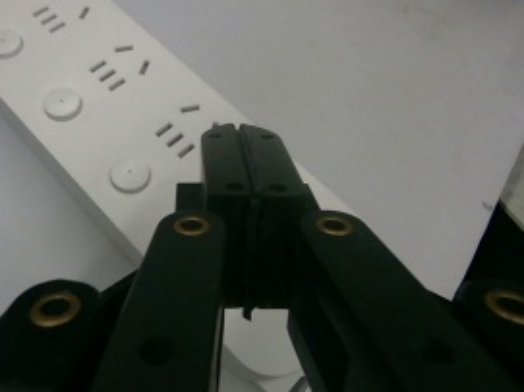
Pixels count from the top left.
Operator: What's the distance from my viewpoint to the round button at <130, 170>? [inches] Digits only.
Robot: 6.1
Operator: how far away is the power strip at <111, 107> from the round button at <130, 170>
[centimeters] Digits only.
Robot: 3.1
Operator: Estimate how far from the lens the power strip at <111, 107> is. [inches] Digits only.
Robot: 6.6
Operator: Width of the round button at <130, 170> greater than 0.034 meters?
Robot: No.
